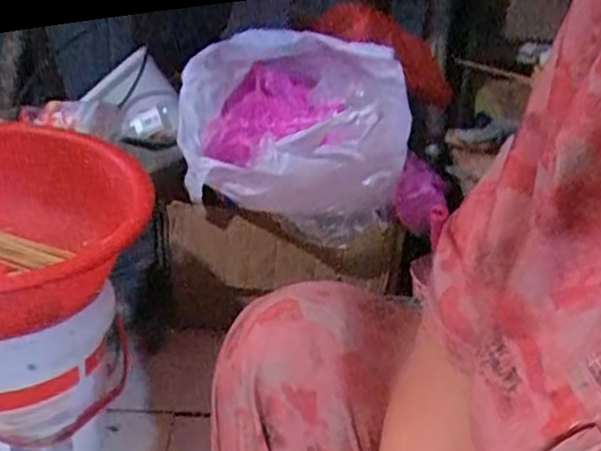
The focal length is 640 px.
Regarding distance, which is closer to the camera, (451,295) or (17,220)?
(451,295)

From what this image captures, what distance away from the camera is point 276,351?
0.34 metres

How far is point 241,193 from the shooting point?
1.04m

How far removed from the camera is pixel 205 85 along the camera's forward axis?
1120 mm

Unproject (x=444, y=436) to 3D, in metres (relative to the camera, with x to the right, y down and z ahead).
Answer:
(0.062, 0.091, 0.275)

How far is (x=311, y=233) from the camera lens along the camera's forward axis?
106.0 cm

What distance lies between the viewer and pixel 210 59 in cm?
117.0

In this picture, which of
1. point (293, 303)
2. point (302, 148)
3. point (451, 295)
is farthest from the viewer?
point (302, 148)

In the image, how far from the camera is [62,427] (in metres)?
0.78

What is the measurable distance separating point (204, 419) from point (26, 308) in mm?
398

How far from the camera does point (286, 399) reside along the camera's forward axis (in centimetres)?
33.3

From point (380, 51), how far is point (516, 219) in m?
0.89

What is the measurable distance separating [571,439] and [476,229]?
10.8 cm

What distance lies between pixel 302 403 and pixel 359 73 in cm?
83.7

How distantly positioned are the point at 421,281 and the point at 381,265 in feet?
0.24

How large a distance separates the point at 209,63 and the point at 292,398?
0.93 meters

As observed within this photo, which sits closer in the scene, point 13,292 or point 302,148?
point 13,292

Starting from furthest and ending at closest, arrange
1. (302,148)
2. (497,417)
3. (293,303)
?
1. (302,148)
2. (293,303)
3. (497,417)

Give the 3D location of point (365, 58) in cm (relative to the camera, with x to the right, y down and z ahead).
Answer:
(11.2, -28.8, 110.0)

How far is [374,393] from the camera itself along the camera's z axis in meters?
0.33

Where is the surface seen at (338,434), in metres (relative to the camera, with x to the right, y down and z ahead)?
(0.019, 0.107, 0.326)

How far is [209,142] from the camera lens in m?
1.07

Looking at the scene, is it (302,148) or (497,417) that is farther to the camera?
(302,148)
